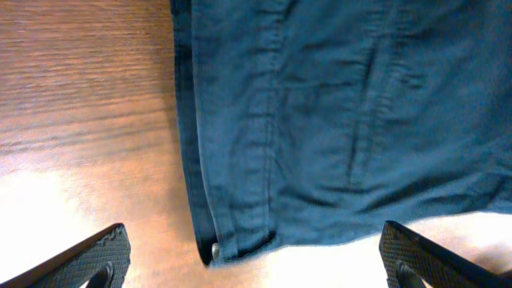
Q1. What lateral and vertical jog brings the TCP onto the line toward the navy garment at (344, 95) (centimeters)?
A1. right 5.6 cm; up 2.8 cm

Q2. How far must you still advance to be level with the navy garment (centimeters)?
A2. 9.0 cm

